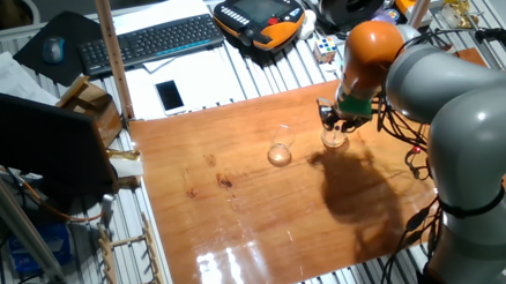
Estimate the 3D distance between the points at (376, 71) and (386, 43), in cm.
5.9
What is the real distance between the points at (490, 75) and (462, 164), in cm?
19.3
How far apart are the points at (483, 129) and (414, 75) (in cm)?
21.4
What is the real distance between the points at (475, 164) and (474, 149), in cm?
2.5
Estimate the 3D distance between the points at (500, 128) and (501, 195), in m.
0.127
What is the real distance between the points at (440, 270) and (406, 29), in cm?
52.1
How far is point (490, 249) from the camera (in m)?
0.870
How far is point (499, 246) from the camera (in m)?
0.866
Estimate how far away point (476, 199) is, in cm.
81.2
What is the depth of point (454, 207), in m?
0.850
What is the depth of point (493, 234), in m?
0.853
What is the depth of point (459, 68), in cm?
89.5
